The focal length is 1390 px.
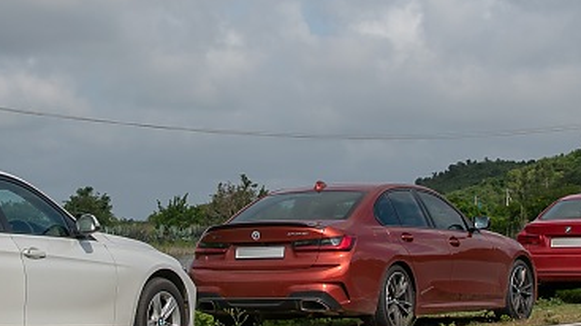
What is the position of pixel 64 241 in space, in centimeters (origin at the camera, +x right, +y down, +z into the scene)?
(-178, 62, 1093)

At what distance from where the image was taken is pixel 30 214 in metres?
10.8

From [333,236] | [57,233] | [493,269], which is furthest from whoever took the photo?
[493,269]

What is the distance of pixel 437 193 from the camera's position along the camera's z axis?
52.0 feet

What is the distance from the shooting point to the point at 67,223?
36.6ft

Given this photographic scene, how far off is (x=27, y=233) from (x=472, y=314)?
28.5ft

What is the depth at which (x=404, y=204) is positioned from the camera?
49.0ft

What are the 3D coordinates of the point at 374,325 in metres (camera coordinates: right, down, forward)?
(0.82, 1.59, 13.88)

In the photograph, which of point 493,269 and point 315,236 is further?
point 493,269

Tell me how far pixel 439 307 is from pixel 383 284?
1231 millimetres

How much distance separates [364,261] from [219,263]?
58.3 inches

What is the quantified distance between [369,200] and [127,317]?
12.4ft

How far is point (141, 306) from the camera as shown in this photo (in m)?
11.5

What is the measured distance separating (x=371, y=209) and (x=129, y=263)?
3.50 metres

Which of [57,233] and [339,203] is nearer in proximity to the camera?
[57,233]

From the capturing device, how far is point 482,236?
52.2 ft

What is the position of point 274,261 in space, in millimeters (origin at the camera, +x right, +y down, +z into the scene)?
(-157, 959, 13627)

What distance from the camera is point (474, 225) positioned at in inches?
626

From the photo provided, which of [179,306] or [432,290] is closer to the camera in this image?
[179,306]

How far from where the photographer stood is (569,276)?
19.3m

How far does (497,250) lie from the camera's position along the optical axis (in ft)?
52.5

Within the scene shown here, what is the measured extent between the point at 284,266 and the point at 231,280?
578 mm

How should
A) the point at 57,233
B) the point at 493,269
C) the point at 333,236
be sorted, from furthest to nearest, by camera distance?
the point at 493,269, the point at 333,236, the point at 57,233
